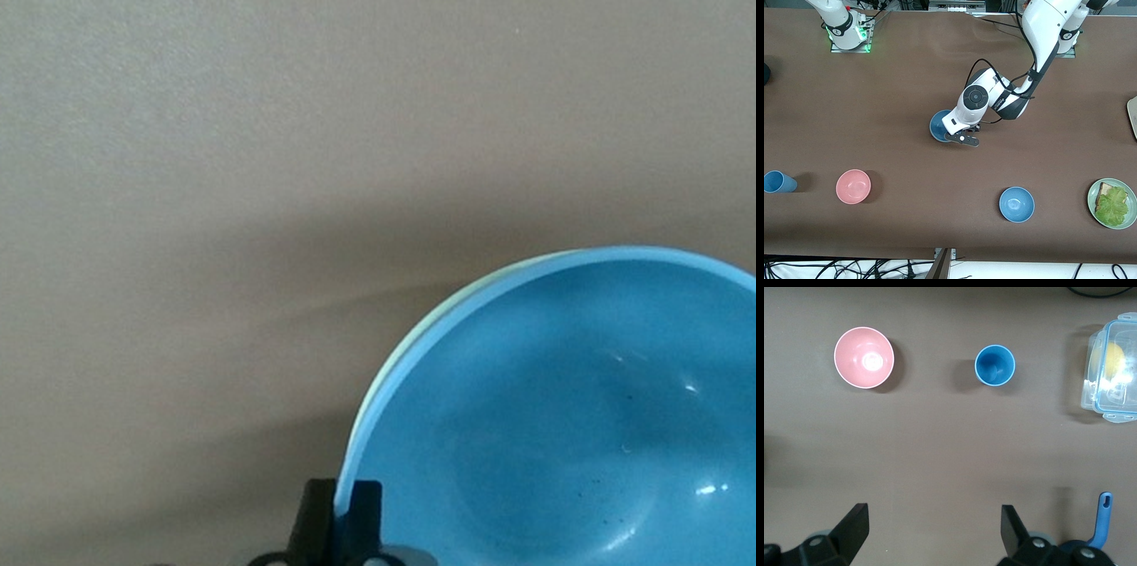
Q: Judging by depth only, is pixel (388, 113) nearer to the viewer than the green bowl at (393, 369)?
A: No
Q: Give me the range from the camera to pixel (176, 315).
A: Roughly 21.3 centimetres
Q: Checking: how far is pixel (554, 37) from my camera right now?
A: Roughly 20.5 centimetres
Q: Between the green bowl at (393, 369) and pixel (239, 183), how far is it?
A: Roughly 8.7 centimetres
